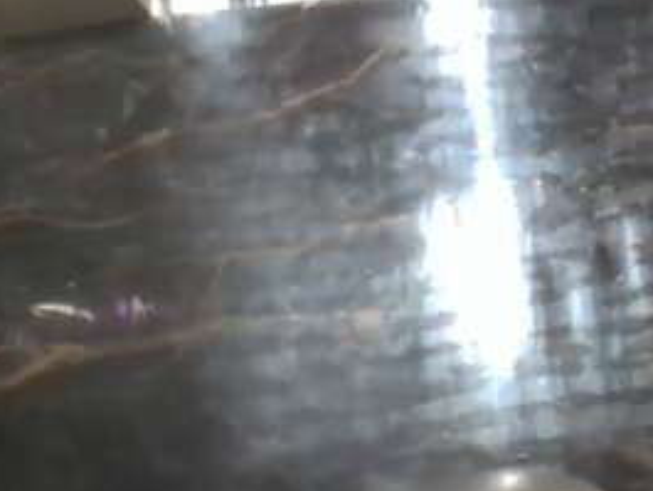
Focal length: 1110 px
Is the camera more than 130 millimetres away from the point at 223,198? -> yep
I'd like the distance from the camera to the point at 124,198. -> 316 millimetres
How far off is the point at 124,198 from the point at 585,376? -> 135 millimetres
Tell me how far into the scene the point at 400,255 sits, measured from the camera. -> 308 millimetres
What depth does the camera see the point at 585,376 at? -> 299 millimetres
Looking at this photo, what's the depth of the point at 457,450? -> 298 millimetres
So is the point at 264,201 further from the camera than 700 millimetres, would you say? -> nope
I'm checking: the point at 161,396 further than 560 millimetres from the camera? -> nope
